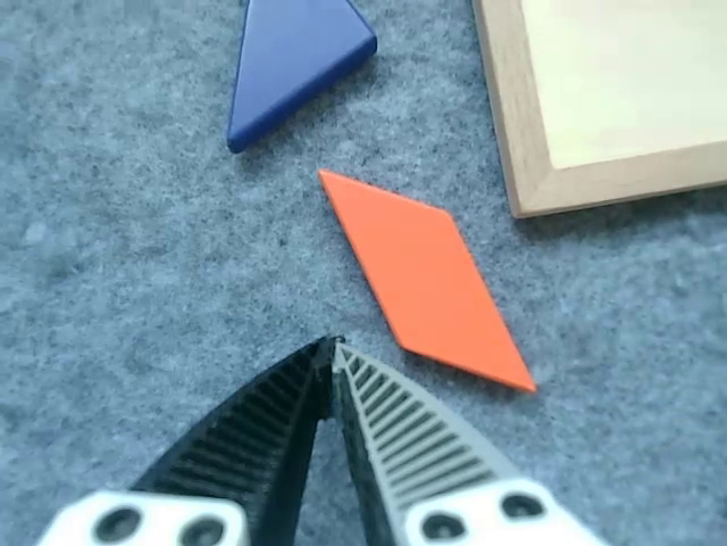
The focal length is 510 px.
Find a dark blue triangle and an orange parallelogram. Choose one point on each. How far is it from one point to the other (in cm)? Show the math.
Dark blue triangle: pixel (295, 56), depth ≈ 12.7 cm
Orange parallelogram: pixel (426, 280), depth ≈ 12.3 cm
Gap in the image plane ≈ 6.4 cm
Depth gap = 12.7 - 12.3 = 0.4 cm
Straight-line distance = √(gap in the image plane² + depth gap²) = √(6.4² + 0.4²) = 6.4 cm
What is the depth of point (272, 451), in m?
0.089
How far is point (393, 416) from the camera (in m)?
0.095
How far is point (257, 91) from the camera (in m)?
0.127
